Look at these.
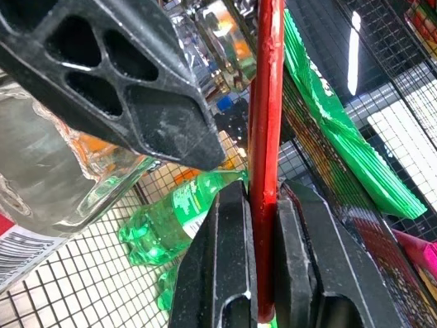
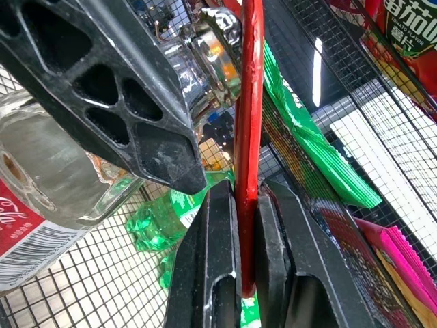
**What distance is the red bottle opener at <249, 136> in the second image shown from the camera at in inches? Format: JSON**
{"estimate_in": 3.0}

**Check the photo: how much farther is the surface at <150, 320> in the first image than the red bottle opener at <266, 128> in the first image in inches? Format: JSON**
{"estimate_in": 8.4}

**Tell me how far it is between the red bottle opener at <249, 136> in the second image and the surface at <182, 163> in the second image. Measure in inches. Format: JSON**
{"estimate_in": 0.8}

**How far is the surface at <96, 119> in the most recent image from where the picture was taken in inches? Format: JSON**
{"estimate_in": 2.5}

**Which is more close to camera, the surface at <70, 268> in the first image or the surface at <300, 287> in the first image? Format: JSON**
{"estimate": "surface at <300, 287> in the first image"}

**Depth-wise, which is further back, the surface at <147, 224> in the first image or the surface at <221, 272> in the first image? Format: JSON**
{"estimate": "surface at <147, 224> in the first image"}

